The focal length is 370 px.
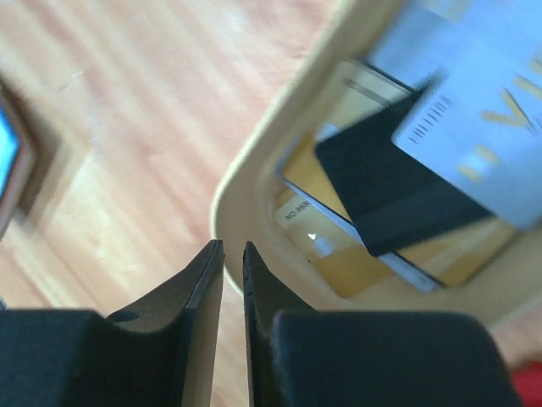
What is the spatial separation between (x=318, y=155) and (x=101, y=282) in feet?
0.651

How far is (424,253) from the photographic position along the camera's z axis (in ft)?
0.505

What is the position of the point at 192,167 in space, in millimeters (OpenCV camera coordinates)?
(-43, -20, 198)

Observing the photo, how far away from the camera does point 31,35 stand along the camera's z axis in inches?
8.38

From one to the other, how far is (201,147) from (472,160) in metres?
0.124

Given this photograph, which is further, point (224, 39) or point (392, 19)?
point (224, 39)

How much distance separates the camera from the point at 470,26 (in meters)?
0.128

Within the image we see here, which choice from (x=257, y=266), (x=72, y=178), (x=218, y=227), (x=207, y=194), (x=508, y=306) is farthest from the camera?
(x=72, y=178)

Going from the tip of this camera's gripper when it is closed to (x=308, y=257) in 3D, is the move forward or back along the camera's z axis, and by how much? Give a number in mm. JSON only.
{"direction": "forward", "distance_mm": 25}

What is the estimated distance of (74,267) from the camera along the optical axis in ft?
0.885

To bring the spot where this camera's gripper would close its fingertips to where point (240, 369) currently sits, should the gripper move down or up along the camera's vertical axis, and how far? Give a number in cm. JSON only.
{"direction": "down", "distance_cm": 8.8}

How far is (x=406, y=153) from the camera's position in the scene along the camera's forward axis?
134 mm

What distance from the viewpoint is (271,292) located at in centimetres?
9.1

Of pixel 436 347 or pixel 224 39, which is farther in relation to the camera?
pixel 224 39

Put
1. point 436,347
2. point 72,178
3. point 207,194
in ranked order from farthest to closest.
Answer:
point 72,178 → point 207,194 → point 436,347

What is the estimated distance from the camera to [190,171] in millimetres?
199

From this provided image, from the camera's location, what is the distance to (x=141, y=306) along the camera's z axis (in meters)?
0.081

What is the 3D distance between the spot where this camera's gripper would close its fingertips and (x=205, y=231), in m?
0.064

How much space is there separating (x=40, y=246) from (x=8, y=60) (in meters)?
0.140

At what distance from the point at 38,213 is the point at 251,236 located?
7.70 inches

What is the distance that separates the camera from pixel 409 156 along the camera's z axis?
0.140 metres

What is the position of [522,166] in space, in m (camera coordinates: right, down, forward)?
(0.080, -0.012, 0.122)

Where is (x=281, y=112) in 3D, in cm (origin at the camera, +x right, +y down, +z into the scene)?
(0.4, -3.8, 15.1)

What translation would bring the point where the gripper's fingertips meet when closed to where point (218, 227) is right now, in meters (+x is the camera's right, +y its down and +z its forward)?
(-0.007, -0.008, 0.013)

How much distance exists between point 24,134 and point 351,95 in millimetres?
204

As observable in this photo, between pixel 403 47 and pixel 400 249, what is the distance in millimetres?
79

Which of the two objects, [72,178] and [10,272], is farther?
[10,272]
